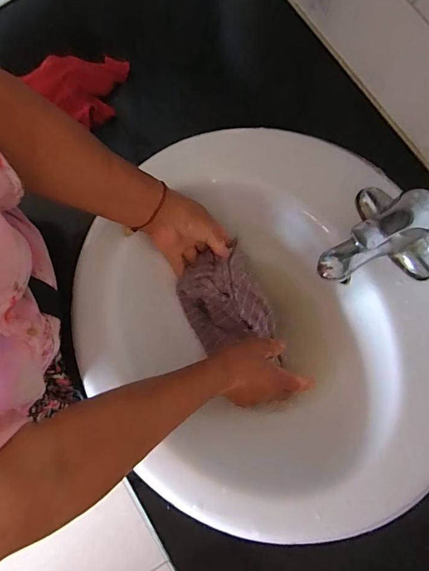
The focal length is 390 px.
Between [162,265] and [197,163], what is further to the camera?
[162,265]

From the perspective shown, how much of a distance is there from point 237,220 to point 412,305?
0.250 meters

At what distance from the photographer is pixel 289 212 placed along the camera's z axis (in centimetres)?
51.1

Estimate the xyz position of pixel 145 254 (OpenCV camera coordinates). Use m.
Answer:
(-0.103, -0.046, 0.590)

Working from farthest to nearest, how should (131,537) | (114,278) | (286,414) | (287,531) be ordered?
(131,537) → (114,278) → (286,414) → (287,531)

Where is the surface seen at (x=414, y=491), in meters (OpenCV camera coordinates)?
(0.213, 0.220, 0.411)

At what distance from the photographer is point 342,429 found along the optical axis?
0.493 m

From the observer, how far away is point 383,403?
45.7cm

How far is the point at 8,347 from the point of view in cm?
29.2

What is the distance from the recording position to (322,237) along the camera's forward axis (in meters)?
0.519

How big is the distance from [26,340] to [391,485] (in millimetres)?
396

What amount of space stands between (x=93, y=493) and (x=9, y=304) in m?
0.167

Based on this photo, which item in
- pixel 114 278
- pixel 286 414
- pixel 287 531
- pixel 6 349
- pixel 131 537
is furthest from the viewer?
pixel 131 537

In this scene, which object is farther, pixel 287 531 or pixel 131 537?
pixel 131 537

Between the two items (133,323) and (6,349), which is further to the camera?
(133,323)

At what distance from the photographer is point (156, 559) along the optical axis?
111.0 cm

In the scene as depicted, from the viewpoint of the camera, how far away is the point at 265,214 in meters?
0.531

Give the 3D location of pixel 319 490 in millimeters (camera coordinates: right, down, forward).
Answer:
(114, 223, 416)

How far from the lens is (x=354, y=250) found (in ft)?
1.385

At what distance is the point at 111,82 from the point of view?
53.9cm

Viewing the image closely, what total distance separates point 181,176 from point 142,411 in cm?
30.0

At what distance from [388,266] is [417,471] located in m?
0.230

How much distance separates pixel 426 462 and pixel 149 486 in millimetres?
305
